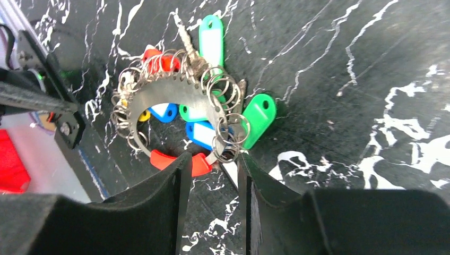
Pulled directly away from the camera, would the green key at (260, 112) lead the way ahead of the red segment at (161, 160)?
A) yes
B) no
-> B)
If sunlight bounced off a mirror at the green key at (260, 112) and landed on the red segment, which way in the frame would the reflected light travel, right or left?
A) right
B) left
-> B)
If the photo is flipped horizontally, on which side of the blue-tagged key at (164, 111) would the green key at (260, 112) appear: right or left?
A) right
B) left
-> B)
